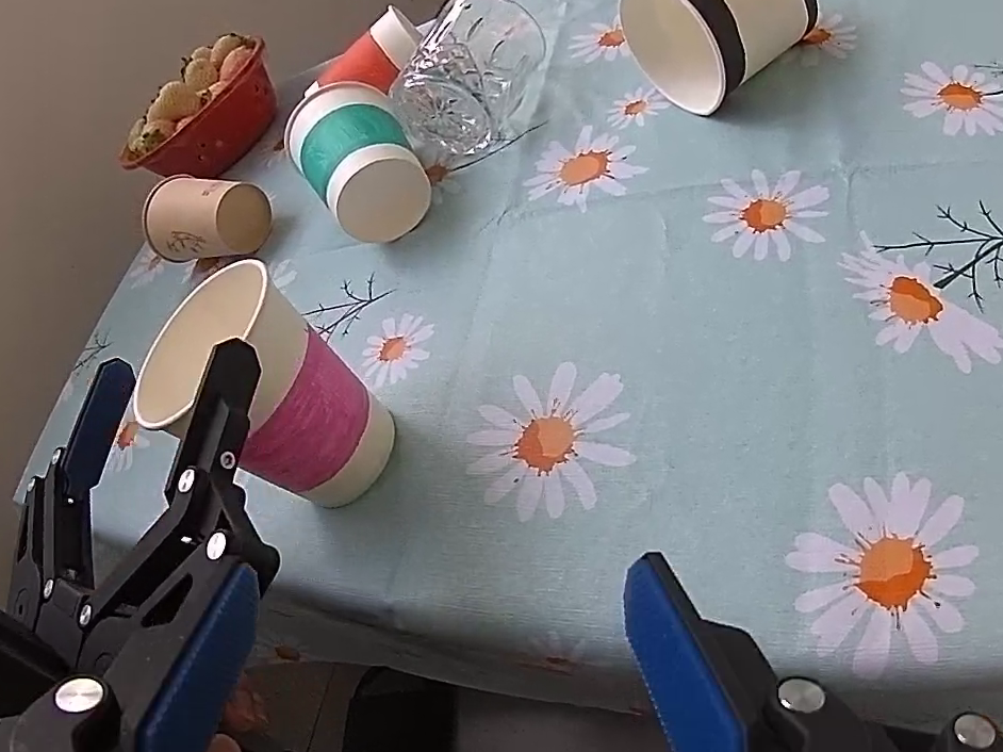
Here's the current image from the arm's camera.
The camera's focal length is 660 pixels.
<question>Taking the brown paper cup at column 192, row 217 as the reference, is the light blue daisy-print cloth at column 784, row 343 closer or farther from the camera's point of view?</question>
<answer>Closer</answer>
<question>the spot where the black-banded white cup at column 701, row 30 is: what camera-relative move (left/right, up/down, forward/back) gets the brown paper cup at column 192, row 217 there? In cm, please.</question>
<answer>Right by 29.0 cm / up by 3.6 cm / back by 18.5 cm</answer>
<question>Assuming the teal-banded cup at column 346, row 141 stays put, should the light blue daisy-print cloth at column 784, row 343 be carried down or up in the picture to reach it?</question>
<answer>Up</answer>
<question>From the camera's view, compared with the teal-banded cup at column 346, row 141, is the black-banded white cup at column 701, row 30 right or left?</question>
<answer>Right</answer>
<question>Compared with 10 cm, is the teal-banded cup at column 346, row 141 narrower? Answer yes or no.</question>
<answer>Yes</answer>
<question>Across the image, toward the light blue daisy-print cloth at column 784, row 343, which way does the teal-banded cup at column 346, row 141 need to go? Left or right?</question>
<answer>Right</answer>
